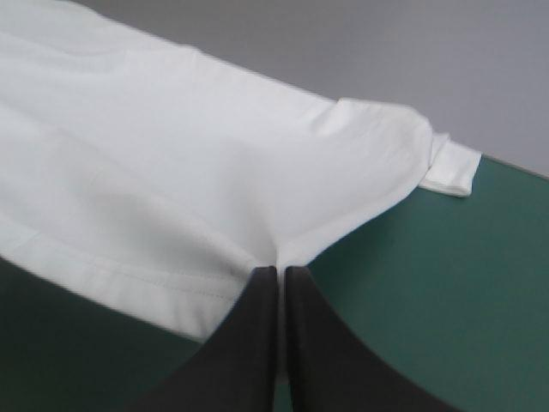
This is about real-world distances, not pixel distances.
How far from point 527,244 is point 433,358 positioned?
0.155 m

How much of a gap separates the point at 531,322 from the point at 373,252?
5.98 inches

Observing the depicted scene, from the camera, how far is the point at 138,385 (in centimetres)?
35.4

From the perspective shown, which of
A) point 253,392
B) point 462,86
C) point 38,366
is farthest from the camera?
point 462,86

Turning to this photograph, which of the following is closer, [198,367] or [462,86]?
[198,367]

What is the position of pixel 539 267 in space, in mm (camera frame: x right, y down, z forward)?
(260, 79, 418)

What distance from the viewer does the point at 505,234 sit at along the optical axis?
436 millimetres

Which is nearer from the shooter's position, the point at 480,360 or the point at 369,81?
the point at 480,360

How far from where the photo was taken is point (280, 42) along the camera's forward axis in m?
0.569

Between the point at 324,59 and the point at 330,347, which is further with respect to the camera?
the point at 324,59

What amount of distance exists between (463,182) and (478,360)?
181 millimetres

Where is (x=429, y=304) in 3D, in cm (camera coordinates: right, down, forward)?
(14.7, 11.2, 40.3)

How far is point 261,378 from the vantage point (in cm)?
6.9

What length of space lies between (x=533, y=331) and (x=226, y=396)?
0.420 meters

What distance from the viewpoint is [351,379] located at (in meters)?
0.067

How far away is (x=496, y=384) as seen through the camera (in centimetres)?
36.9

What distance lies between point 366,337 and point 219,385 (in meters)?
0.355

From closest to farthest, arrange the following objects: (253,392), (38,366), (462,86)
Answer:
(253,392), (38,366), (462,86)

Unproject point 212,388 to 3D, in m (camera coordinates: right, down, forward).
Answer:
(-0.009, 0.031, 0.065)

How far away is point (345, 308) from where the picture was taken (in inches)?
15.87

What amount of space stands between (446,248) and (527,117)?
20.1cm

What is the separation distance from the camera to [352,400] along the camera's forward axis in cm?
6.1

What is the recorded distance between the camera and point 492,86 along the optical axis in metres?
0.516
